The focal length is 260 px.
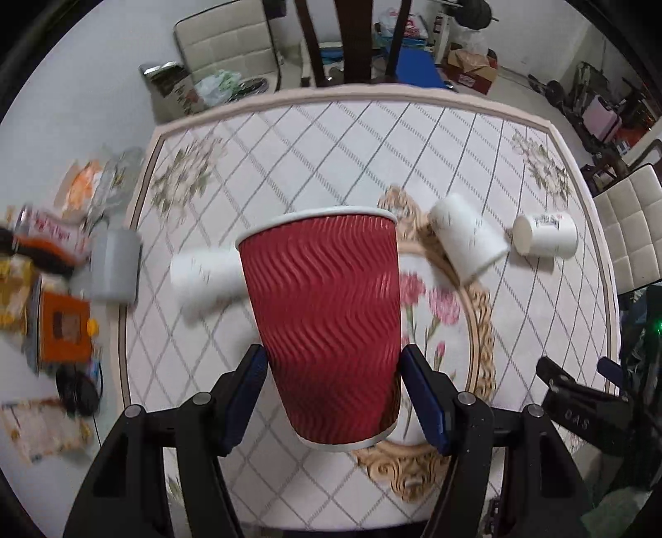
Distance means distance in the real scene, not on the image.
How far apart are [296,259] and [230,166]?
33.8 centimetres

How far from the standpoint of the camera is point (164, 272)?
31.2 centimetres

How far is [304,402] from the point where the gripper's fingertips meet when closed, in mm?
35

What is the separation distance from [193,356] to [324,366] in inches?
10.46

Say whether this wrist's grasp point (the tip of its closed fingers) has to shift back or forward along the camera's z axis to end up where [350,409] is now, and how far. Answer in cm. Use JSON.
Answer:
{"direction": "back", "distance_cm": 2.9}

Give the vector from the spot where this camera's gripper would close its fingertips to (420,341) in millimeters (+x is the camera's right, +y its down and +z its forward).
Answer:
(102, 36, 145)

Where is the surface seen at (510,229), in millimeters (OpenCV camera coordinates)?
(260, -74, 300)

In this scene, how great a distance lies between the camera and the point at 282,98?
374 millimetres

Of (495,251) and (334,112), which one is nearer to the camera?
(495,251)

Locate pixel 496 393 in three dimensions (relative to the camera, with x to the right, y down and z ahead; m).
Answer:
(0.211, 0.146, 0.253)

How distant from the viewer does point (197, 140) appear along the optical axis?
0.366 meters

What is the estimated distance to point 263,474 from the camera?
0.804 ft

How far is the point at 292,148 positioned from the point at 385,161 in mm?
139

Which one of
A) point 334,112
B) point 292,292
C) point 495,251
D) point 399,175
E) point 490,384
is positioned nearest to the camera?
point 292,292

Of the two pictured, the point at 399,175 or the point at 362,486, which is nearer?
the point at 362,486

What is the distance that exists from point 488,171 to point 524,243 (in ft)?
0.449

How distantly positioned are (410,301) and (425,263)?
51mm

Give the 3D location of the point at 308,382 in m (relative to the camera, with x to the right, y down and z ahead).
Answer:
(-0.010, 0.043, 0.100)

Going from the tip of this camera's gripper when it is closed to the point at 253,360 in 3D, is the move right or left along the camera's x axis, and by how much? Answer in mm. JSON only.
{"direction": "left", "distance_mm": 33}

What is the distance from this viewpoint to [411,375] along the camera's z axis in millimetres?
97

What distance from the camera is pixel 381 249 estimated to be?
0.100m

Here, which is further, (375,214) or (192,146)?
(192,146)

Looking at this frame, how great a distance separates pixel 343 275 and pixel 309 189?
0.868 ft

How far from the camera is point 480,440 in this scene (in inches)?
2.05

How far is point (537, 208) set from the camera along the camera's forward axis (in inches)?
12.04

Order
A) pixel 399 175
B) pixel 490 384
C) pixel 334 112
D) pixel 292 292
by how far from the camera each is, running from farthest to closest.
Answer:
pixel 334 112, pixel 399 175, pixel 490 384, pixel 292 292

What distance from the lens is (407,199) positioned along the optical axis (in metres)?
0.316
